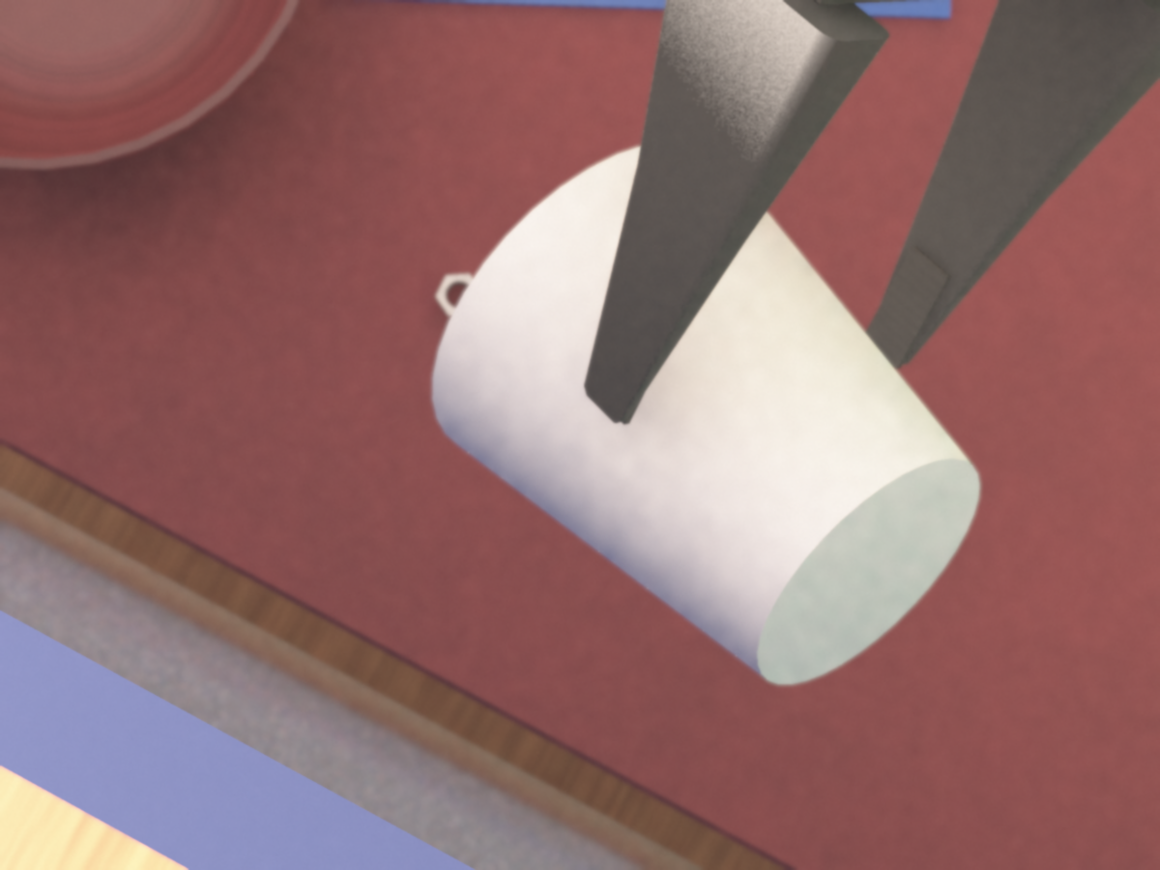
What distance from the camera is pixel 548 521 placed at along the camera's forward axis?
2.662ft

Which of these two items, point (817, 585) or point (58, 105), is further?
point (58, 105)

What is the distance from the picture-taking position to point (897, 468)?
52.3 centimetres

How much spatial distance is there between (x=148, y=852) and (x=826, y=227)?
2.404ft

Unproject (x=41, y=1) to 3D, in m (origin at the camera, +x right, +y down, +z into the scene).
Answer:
(-0.175, -0.141, 0.829)

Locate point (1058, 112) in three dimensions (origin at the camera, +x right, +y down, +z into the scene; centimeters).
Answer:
(10.3, -7.0, 55.1)

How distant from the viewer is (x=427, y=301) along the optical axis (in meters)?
0.820

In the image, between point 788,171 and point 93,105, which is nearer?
point 788,171

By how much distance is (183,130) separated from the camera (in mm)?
773

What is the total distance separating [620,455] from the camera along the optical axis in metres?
0.539

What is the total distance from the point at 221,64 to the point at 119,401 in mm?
112

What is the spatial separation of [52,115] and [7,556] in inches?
10.53

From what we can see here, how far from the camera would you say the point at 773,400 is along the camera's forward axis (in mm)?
529

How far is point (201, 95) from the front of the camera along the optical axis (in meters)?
0.797

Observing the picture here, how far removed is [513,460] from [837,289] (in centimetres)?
28.0

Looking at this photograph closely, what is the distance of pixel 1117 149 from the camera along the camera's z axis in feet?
2.711

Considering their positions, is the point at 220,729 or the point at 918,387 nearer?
the point at 220,729
